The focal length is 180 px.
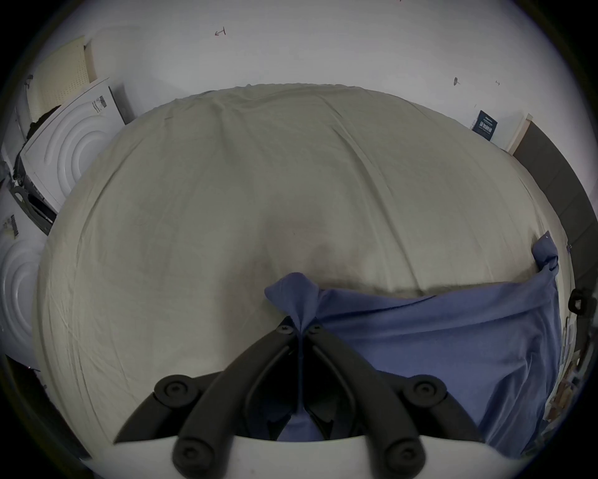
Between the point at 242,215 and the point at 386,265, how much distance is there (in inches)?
5.12

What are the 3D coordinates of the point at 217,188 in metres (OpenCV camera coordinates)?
(-0.086, -0.055, 0.171)

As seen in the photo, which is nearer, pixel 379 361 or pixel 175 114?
pixel 379 361

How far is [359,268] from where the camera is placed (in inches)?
5.07

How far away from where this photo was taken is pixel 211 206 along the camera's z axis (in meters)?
0.159

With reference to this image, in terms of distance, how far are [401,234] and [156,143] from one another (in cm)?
44.4

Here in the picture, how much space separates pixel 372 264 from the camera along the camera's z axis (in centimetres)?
13.0

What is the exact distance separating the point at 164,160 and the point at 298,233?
25.3cm

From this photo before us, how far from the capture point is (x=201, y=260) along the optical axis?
0.133 m

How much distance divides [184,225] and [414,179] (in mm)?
265

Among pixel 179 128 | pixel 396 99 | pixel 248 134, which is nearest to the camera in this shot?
pixel 248 134

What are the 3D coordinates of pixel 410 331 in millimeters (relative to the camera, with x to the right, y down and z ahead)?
(102, 84, 128)

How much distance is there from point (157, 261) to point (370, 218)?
0.202 metres

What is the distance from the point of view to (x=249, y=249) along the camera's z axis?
0.137m

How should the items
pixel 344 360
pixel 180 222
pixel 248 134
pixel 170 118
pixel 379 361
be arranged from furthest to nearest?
pixel 170 118, pixel 248 134, pixel 180 222, pixel 379 361, pixel 344 360

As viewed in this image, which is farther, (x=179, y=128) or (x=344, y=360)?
(x=179, y=128)

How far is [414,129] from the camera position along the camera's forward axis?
0.896ft

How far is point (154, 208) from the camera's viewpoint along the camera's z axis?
161 millimetres

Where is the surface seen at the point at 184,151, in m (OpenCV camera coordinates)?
(-0.180, -0.139, 0.217)

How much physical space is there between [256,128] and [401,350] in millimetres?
338

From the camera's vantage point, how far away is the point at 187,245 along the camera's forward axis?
13.9 centimetres

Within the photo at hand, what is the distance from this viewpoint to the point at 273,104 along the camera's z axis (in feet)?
0.999

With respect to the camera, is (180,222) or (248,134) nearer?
(180,222)
